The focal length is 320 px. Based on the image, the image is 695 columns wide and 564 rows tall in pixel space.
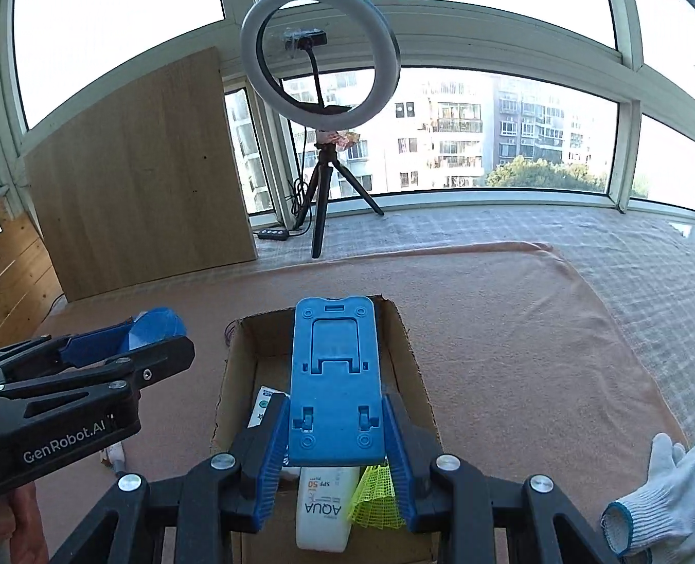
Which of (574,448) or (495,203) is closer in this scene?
(574,448)

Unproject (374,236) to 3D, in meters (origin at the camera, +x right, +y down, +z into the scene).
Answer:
(0.050, -0.084, 0.582)

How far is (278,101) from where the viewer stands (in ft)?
1.501

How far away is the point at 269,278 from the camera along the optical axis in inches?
19.95

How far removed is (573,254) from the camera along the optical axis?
1.581 ft

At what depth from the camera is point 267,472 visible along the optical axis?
70 millimetres

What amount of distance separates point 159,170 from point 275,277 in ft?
1.003

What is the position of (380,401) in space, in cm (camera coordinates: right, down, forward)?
(1.3, 4.5, 11.4)

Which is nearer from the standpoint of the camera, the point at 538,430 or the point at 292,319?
the point at 538,430

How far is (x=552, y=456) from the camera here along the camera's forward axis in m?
0.218

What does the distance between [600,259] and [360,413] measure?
59.8cm

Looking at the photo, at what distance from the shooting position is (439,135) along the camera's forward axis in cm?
62.6

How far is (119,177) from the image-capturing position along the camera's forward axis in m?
0.478

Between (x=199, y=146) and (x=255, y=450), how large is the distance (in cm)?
54.0

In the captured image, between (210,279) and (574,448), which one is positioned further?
(210,279)

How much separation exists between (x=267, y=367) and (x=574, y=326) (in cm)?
39.8

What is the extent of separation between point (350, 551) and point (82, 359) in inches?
9.23

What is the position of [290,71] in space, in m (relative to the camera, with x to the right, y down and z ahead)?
(-0.093, -0.376, 0.466)

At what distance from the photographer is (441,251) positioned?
509mm

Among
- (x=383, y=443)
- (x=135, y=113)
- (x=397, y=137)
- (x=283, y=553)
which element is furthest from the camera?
(x=397, y=137)

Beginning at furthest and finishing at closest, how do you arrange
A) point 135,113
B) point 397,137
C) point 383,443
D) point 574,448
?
1. point 397,137
2. point 135,113
3. point 574,448
4. point 383,443

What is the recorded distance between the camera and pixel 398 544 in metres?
0.180

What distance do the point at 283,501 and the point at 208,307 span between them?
0.335 metres
